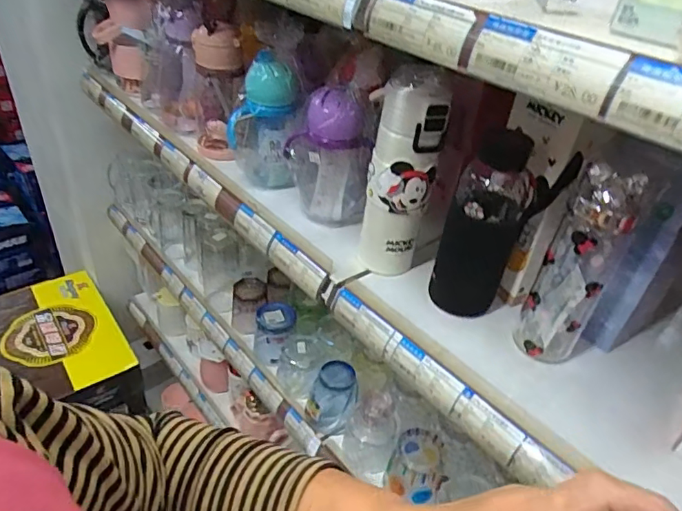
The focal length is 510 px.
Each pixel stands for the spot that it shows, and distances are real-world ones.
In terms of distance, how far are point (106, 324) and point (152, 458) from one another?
107.8 centimetres

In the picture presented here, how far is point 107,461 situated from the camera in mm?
274

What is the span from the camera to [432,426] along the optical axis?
0.675m

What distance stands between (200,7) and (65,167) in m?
0.916

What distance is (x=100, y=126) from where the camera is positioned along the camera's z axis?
3.671ft

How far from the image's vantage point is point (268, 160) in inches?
27.93

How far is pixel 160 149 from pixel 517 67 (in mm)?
645

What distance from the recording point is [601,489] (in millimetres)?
232

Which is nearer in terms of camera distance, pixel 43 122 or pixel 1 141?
pixel 43 122

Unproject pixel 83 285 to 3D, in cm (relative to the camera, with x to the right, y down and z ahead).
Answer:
(-68.4, 8.0, 135.6)

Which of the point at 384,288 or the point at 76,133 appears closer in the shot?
the point at 384,288

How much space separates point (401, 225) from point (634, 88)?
0.306 m

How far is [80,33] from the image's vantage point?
3.179ft

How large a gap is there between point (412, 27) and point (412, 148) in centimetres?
14.2

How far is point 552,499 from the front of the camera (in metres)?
0.239

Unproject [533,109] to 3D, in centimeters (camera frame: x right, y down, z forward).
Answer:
(19.0, -14.4, 50.3)

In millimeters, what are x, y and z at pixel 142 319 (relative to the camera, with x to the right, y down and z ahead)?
(-519, 168, 1332)

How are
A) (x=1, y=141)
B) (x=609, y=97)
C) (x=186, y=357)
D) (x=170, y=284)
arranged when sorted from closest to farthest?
(x=609, y=97) < (x=170, y=284) < (x=186, y=357) < (x=1, y=141)

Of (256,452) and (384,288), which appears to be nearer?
(256,452)

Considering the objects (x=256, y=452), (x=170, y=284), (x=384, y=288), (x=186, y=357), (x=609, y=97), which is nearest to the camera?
(x=609, y=97)

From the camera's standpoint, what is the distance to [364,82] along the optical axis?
0.566m

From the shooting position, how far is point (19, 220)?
187.4 centimetres

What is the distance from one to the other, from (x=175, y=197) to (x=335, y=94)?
1.755ft
